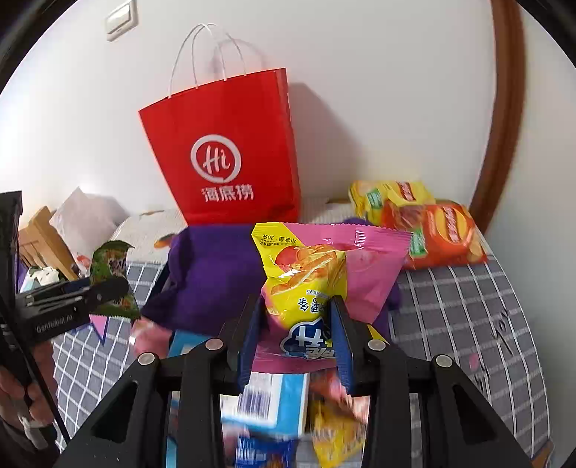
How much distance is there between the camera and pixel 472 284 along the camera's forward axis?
0.271 m

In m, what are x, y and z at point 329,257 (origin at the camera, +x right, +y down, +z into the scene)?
(0.020, 0.011, 0.105)

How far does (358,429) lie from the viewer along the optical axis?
14.6cm

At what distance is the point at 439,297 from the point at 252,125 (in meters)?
0.360

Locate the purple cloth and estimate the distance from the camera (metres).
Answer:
(213, 273), 0.357 metres

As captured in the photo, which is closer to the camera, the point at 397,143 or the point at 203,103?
the point at 203,103

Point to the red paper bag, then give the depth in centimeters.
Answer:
[232, 157], 32.2 centimeters

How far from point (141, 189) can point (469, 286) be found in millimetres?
739

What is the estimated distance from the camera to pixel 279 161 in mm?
326

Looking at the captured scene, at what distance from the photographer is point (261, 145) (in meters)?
0.308

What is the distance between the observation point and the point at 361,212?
15.17 inches

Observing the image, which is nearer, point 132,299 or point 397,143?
point 132,299

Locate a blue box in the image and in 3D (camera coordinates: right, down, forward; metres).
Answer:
(269, 399), at (-0.018, 0.147, 0.165)

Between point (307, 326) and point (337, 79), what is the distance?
0.405 meters

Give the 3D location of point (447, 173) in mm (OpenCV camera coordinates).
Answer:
(374, -148, 429)

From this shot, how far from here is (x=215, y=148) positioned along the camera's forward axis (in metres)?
0.312

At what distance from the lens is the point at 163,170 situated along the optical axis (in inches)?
13.60

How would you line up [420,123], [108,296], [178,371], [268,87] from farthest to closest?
[420,123]
[268,87]
[108,296]
[178,371]

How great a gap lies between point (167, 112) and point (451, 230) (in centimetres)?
46.9

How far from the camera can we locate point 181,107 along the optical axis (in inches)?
10.52

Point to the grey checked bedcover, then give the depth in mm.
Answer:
(477, 317), 230 mm
